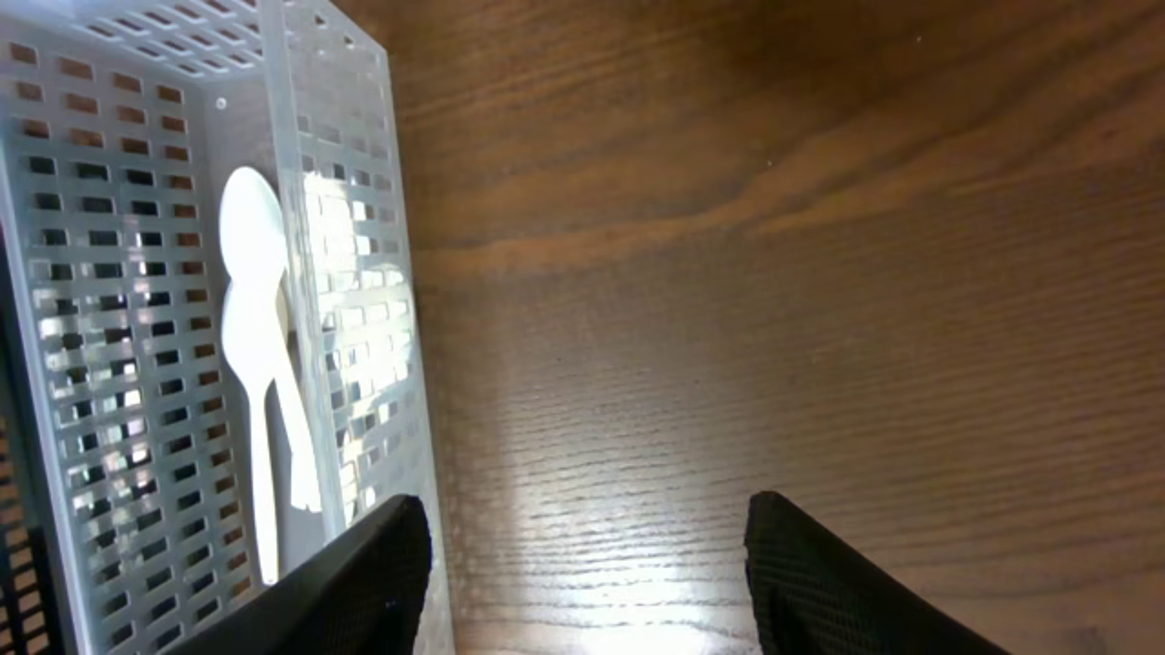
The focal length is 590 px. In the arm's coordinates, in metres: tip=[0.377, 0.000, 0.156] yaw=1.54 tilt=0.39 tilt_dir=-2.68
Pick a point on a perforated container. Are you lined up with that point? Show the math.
Perforated container: pixel (164, 91)
Where the gripper would land: (652, 373)
Offset right in the picture ≈ -0.237 m
Offset up in the picture ≈ 0.130 m
Picture right, in the arm's axes = (cos(yaw), sin(yaw)) = (cos(1.54), sin(1.54)) = (0.031, 1.000)
Picture up, in the arm's axes = (-sin(yaw), cos(yaw)) = (-1.000, 0.031)
Move = offset right · picture right + offset up · picture up = -0.237 · (0.031, 1.000) + 0.130 · (-1.000, 0.031) = (-0.137, -0.233) m
Goal = tip + move = (0.377, 0.000) + (-0.137, -0.233) = (0.240, -0.233) m
Distance to move = √((-0.137)² + (-0.233)²) = 0.270 m
Lined up (within 0.02 m)? 0.270 ≥ 0.02, so no
